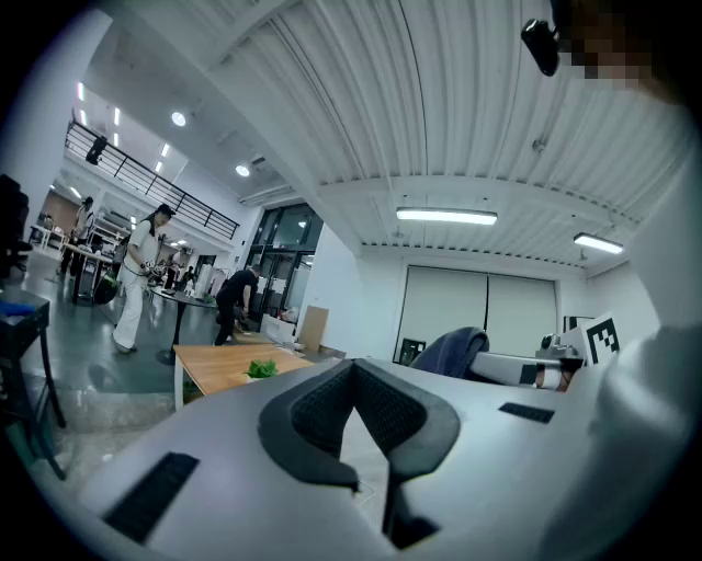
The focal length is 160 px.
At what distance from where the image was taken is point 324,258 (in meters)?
4.429

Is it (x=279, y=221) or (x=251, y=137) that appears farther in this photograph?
(x=279, y=221)

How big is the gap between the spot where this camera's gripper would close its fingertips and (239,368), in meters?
1.303

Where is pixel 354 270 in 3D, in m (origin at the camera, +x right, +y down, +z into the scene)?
(0.088, -0.241, 4.026)

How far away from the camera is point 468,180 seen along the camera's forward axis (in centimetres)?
146.2

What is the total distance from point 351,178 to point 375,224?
1131mm

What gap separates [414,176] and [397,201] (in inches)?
20.36

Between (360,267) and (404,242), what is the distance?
3.901 feet

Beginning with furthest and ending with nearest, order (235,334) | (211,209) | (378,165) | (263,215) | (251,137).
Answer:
(263,215)
(211,209)
(235,334)
(378,165)
(251,137)

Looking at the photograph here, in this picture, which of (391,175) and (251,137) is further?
(391,175)

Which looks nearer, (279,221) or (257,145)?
(257,145)

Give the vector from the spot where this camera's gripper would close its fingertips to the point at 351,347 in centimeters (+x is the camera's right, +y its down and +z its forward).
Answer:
(-0.1, 145.9, 341.5)

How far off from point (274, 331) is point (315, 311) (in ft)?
3.600

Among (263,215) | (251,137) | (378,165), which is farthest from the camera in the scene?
(263,215)

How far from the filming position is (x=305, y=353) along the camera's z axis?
328.0 cm

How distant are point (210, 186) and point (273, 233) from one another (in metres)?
3.356

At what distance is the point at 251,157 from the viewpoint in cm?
456.2

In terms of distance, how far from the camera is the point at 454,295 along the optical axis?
128.64 inches

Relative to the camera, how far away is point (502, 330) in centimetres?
270.7

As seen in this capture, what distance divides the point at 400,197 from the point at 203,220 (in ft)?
23.289

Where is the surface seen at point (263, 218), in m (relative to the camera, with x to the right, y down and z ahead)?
(-3.802, -2.679, 6.504)

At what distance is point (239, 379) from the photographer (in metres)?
0.819

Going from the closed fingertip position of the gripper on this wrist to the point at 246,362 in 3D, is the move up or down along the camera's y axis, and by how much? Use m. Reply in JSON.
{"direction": "down", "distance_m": 0.598}

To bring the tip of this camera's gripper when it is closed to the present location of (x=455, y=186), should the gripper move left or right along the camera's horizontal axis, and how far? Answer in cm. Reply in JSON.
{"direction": "right", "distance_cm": 117.0}

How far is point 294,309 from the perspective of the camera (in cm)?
431.7

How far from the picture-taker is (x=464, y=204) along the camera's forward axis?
1907 mm

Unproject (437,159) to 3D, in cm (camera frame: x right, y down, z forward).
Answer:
(90.6, -127.6, 141.0)
